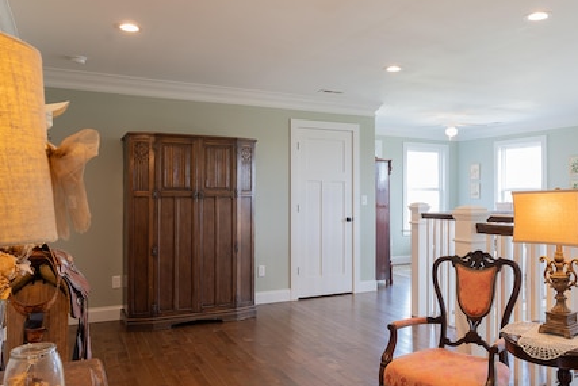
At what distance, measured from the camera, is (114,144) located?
17.5ft

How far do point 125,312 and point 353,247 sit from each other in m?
2.92

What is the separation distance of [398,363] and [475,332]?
1.64 ft

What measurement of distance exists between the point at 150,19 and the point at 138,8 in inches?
7.6

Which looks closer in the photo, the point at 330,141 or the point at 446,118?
the point at 330,141

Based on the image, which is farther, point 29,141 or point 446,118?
point 446,118

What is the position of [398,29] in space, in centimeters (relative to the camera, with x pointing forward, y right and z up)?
(370, 83, 123)

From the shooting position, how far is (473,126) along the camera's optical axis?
8444 mm

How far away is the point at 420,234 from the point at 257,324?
6.20 feet

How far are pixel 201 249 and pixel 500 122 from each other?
5.65 m

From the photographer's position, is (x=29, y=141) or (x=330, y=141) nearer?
(x=29, y=141)

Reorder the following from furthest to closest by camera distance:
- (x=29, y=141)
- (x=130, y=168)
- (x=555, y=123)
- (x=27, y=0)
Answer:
(x=555, y=123) → (x=130, y=168) → (x=27, y=0) → (x=29, y=141)

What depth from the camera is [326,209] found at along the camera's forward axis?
6307 mm

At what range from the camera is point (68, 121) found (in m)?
5.17

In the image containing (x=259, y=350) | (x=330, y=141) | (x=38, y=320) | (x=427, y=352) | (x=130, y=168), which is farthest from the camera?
(x=330, y=141)

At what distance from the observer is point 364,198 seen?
259 inches

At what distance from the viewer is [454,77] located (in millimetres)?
5125

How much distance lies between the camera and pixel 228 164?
522 centimetres

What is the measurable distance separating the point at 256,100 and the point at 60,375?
5.03 meters

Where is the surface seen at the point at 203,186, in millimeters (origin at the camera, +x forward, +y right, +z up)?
(5103, -854, 61)

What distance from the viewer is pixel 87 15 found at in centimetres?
364

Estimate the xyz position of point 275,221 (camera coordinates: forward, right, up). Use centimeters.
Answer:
(601, -15, -35)

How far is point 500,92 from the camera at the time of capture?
5.80 m
